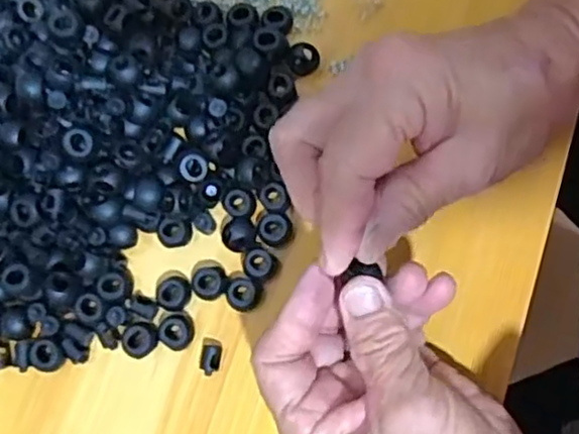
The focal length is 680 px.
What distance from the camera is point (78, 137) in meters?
0.346

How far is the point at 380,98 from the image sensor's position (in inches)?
9.46

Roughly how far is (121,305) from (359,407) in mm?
141

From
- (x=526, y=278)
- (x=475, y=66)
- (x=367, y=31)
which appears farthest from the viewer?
(x=367, y=31)

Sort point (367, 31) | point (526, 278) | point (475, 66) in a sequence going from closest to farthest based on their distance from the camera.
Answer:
point (475, 66), point (526, 278), point (367, 31)

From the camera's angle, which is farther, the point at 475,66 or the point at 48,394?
the point at 48,394

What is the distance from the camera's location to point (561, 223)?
0.533 m

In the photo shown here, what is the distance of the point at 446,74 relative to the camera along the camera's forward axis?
24.1 centimetres

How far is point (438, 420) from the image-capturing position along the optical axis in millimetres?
251

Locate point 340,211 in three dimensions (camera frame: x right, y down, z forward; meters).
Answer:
(0.020, -0.002, 0.258)

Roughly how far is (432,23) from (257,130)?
0.385 feet

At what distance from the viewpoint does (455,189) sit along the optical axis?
0.263 metres

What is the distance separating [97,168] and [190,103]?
0.191ft

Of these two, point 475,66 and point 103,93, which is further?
point 103,93

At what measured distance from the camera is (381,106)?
24.0 centimetres

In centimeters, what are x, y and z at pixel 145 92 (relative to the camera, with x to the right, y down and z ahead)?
(-7.4, -6.6, 36.0)

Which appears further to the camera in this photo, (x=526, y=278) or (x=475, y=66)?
(x=526, y=278)

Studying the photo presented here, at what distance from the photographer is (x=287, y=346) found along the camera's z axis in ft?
0.952

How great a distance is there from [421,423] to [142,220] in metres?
0.177

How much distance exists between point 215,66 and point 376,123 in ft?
0.477

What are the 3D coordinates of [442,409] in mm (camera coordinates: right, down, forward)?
(58, 72, 254)

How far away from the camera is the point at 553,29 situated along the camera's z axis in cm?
25.5

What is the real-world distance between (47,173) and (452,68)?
0.210 metres
